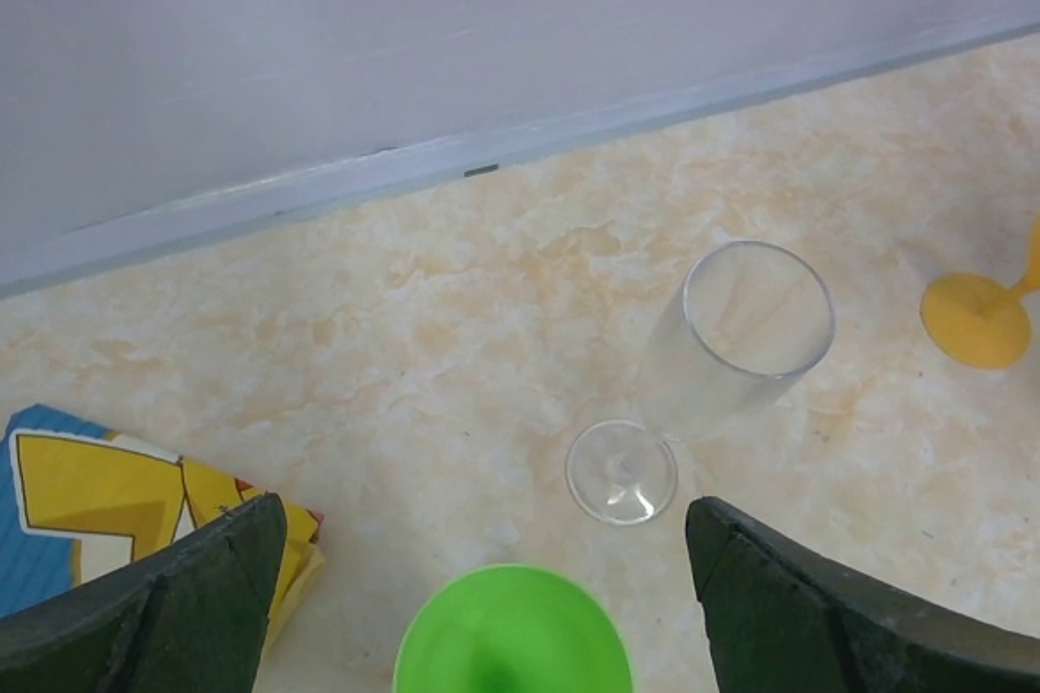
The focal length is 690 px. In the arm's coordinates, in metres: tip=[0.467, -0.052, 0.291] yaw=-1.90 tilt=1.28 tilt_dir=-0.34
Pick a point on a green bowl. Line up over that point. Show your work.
Green bowl: pixel (514, 692)
Spot straight below the gripper: (489, 598)
Offset right in the image ≈ 0.009 m
Offset up in the image ≈ -0.030 m
Image right, in the arm's axes = (cos(yaw), sin(yaw)) = (cos(-1.90), sin(-1.90)) = (-0.323, -0.946)
Image up, in the arm's axes = (-sin(yaw), cos(yaw)) = (0.946, -0.323)
Move = offset right * image right + offset up * image up = 0.009 * (-0.323, -0.946) + (-0.030) * (0.946, -0.323) = (-0.031, 0.001) m
Goal = tip + move = (0.467, -0.052) + (-0.031, 0.001) = (0.436, -0.051) m
Distance to move = sqrt((-0.031)^2 + 0.001^2) = 0.031 m
Lined up to begin with (within 0.02 m)? 0.031 >= 0.02, so no
